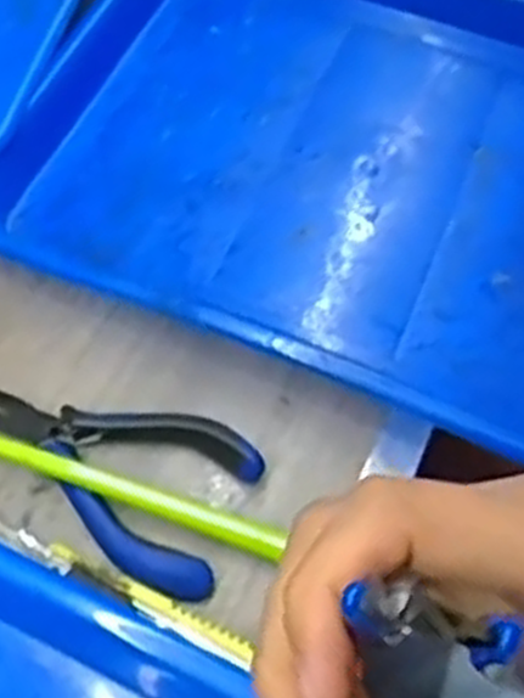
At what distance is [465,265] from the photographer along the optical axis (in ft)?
1.46

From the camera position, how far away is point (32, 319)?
0.44m

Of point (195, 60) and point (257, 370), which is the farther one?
point (195, 60)

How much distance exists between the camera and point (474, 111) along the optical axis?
0.49m

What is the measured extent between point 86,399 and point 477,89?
0.844ft

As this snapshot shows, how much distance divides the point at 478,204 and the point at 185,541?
0.20 m

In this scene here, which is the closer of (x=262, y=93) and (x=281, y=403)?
(x=281, y=403)

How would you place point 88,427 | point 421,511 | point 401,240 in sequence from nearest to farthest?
point 421,511
point 88,427
point 401,240

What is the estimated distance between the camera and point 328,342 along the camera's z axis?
1.390 ft

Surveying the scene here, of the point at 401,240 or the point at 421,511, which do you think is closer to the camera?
the point at 421,511

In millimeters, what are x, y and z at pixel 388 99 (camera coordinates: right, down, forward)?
(68, -132, 500)

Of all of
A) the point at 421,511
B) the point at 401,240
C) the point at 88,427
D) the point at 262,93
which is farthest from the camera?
the point at 262,93

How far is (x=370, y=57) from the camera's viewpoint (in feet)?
1.68

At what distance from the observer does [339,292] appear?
433 millimetres

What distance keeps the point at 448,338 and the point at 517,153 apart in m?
0.11

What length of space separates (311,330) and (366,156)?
0.11 m

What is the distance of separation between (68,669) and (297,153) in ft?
0.84

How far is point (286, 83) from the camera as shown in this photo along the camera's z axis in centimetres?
50.5

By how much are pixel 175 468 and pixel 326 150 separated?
0.594 feet

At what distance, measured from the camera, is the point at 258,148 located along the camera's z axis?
1.595 feet

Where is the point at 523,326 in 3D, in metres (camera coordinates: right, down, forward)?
(0.116, -0.010, 0.432)

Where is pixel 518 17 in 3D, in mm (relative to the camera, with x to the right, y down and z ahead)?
(138, -177, 498)

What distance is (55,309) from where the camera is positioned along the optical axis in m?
0.44
